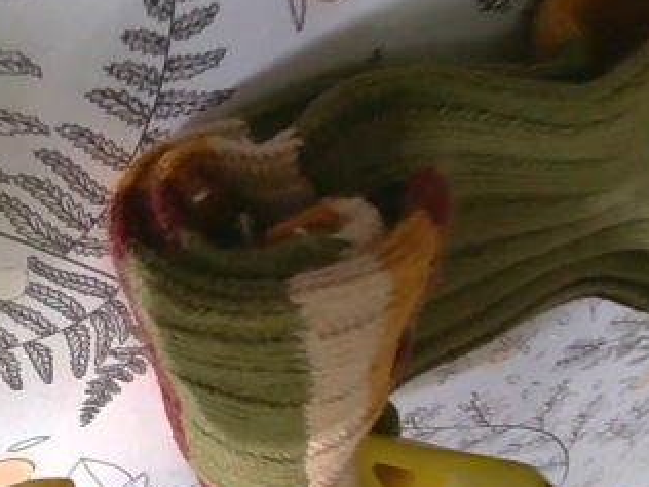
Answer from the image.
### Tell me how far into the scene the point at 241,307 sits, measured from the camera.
8.7 centimetres

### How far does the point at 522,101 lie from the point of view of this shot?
10.4 centimetres

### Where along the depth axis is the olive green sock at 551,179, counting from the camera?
11.7 centimetres

